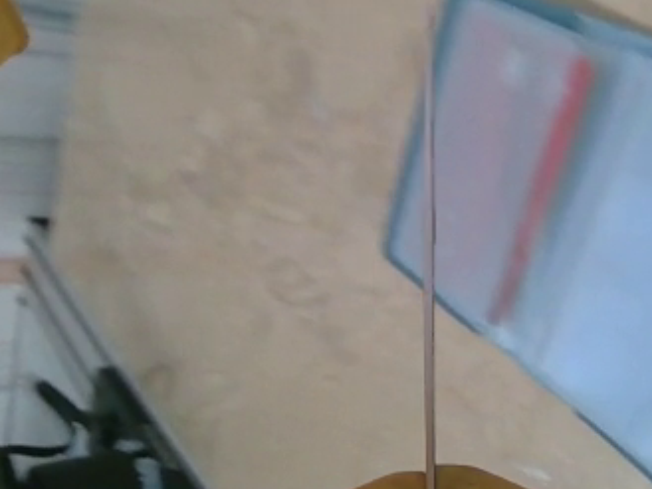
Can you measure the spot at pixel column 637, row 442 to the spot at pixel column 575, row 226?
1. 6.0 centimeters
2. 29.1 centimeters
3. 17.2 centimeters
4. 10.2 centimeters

1

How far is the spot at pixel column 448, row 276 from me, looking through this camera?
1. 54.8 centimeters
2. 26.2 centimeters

2

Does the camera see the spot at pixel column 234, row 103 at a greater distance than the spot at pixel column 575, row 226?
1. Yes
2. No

1

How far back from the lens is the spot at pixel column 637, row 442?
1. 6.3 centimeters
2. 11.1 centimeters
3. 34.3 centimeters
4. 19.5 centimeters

4

